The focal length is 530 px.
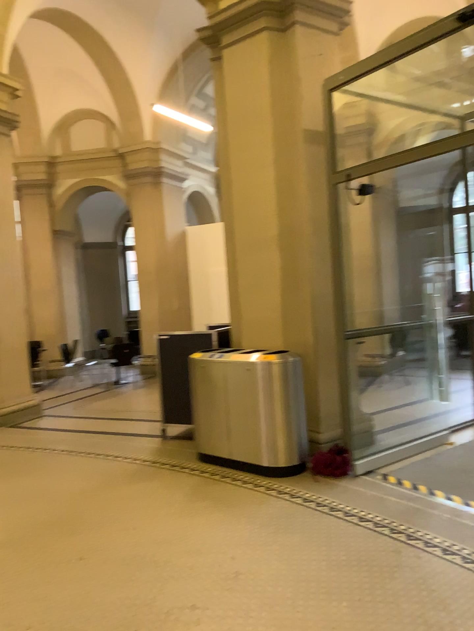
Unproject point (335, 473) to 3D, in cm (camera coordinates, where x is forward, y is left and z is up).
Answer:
(418, -78, -127)

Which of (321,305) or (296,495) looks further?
(321,305)

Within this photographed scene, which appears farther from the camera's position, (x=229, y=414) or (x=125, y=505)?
(x=229, y=414)

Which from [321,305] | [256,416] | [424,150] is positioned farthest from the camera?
[321,305]

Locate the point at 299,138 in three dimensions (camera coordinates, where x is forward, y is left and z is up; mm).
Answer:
(4836, -558, 1615)

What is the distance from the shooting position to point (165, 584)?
2.86 m

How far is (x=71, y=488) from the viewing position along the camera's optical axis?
439cm

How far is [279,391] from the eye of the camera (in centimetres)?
437

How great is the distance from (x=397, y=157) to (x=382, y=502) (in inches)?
98.6

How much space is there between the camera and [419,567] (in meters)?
2.85

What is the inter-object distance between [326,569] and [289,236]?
117 inches

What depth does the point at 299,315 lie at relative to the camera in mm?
4984

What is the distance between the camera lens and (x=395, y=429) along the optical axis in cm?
491

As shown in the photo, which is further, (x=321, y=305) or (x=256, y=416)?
(x=321, y=305)

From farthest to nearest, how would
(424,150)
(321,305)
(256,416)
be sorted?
1. (321,305)
2. (256,416)
3. (424,150)

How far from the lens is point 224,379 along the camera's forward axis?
4625 mm

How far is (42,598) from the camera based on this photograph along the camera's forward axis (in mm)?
2795

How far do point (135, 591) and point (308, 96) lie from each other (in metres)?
4.20

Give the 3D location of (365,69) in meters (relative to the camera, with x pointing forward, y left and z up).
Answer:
(4.06, -0.98, 1.89)

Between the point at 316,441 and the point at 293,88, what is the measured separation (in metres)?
3.25

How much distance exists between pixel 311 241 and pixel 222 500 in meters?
2.39

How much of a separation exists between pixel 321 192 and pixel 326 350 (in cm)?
142

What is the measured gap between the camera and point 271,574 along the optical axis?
287 centimetres
